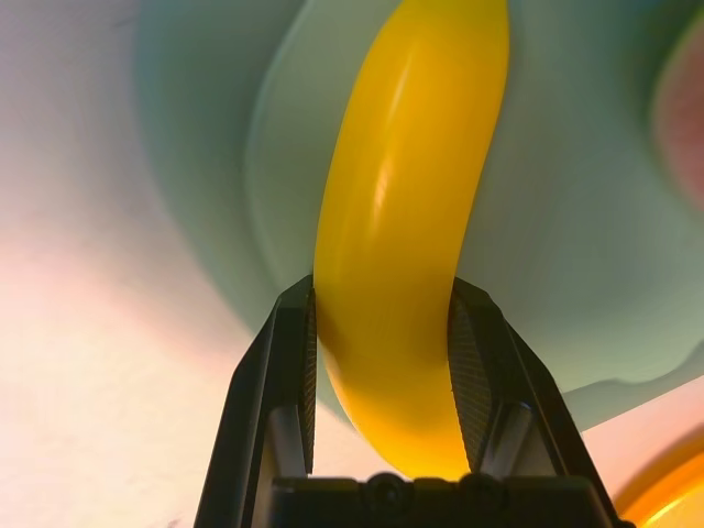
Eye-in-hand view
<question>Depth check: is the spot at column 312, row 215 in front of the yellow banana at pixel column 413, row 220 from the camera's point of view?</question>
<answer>No</answer>
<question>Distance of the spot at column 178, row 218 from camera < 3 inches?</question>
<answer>No</answer>
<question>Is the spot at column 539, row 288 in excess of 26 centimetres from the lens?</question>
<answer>No</answer>
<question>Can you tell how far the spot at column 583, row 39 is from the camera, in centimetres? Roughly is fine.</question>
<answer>11 centimetres</answer>
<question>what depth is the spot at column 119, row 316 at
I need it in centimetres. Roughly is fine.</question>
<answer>14 centimetres</answer>
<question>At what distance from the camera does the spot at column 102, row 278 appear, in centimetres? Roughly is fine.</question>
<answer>14 centimetres</answer>
